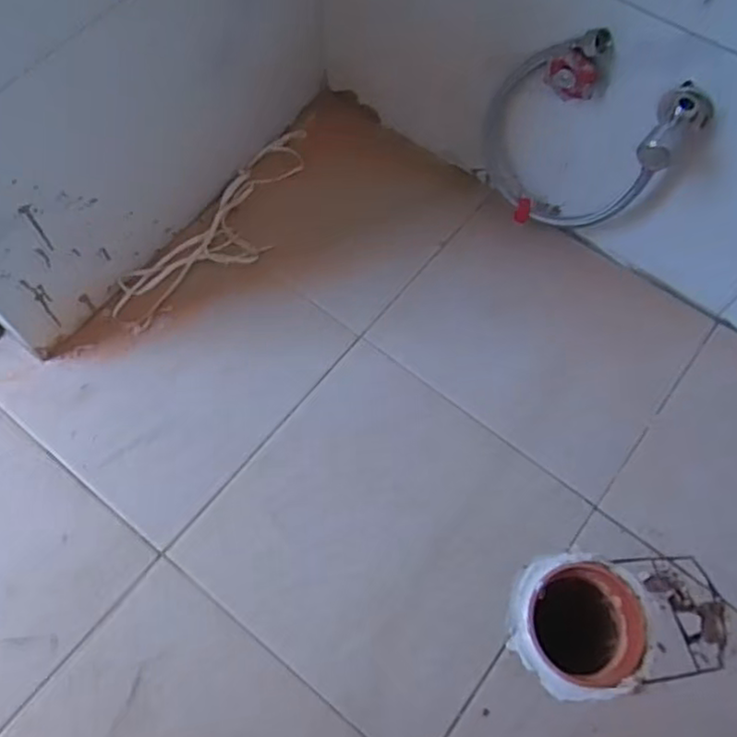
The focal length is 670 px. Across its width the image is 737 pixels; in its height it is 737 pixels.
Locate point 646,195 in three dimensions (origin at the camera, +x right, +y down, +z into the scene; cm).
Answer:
(28.6, -17.8, 68.9)

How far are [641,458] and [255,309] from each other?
1.468 ft

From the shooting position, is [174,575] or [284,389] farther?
[284,389]

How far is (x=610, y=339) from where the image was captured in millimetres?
781

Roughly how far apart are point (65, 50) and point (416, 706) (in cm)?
61.7

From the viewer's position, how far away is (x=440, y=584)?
0.62 metres

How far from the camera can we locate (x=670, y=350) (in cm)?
77.1

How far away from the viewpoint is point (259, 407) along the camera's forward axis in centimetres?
69.6

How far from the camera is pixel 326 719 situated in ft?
1.89

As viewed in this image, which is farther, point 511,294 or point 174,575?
point 511,294

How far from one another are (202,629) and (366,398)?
0.27 m

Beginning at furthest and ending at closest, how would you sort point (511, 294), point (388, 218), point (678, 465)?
point (388, 218) > point (511, 294) > point (678, 465)

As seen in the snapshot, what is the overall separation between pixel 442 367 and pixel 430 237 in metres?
0.18

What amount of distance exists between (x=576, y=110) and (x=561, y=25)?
8.5 centimetres

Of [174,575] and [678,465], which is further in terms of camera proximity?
[678,465]

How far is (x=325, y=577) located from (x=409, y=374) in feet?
0.77

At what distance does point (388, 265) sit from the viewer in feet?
2.62

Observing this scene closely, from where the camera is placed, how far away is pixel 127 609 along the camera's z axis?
612 mm

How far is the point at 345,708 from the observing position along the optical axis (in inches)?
22.95

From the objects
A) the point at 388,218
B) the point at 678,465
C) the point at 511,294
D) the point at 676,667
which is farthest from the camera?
the point at 388,218

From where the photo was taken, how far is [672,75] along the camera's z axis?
0.60 metres

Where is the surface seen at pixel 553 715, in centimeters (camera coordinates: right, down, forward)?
(16.1, 30.2, 58.6)

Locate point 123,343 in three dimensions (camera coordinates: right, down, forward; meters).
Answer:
(-0.268, -0.028, 0.733)
